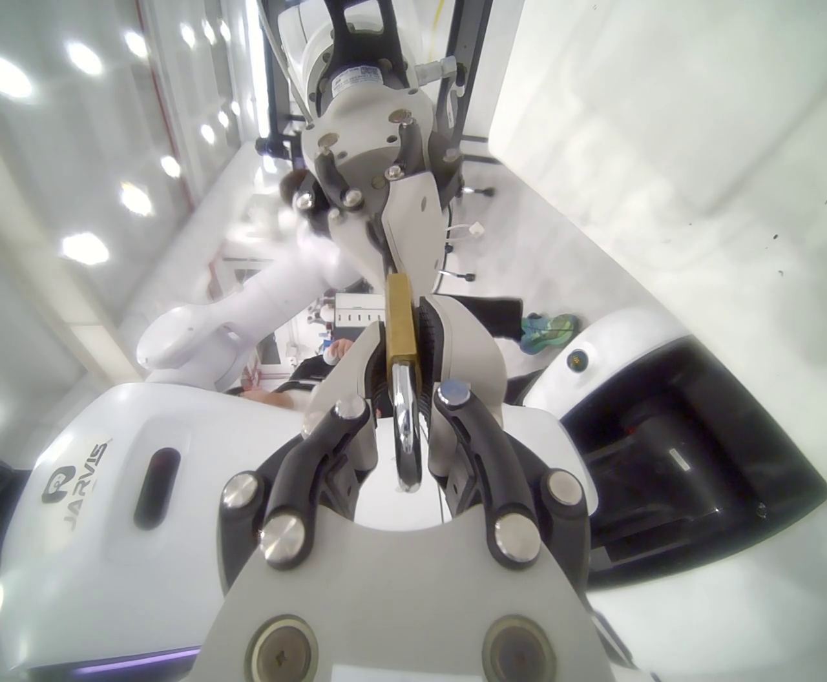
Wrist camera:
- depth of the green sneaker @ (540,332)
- 112.0 cm
